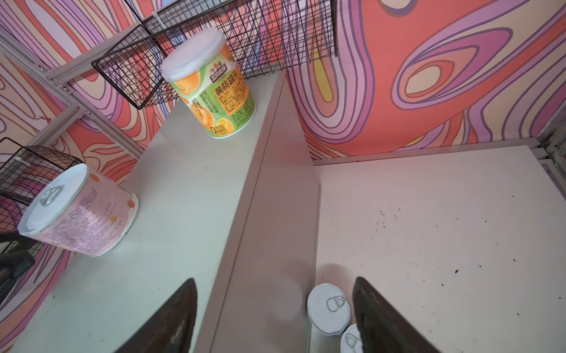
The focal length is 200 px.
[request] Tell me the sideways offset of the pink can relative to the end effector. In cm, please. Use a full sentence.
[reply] The lateral offset of the pink can from the gripper fingertips is 17.7 centimeters left.
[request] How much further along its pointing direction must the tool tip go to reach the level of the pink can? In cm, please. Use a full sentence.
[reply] Ignoring sideways offset, the pink can is ahead of the fingertips along the approach axis by 9.0 centimeters.
